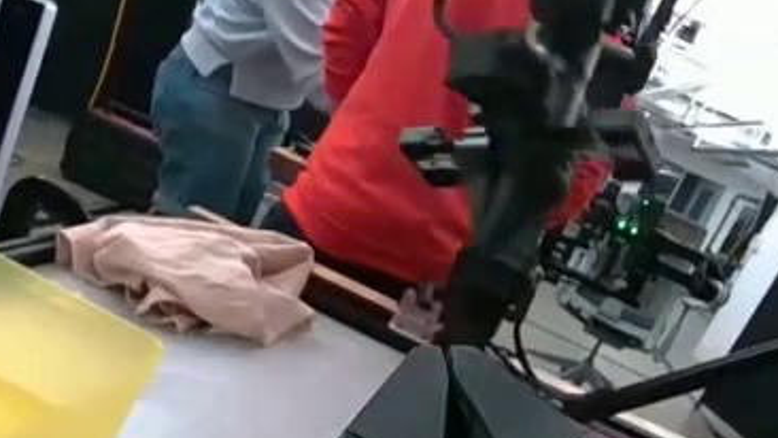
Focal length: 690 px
Tell me: the pink cloth seen at [205, 275] or the yellow tray seen at [15, 375], which is nearer the camera? Reply in plain English.
Answer: That would be the yellow tray.
how long is the thing, the pink cloth seen at [205, 275]
Use m. A rough figure will do. Reply in plain English.
Answer: 0.23 m, roughly.
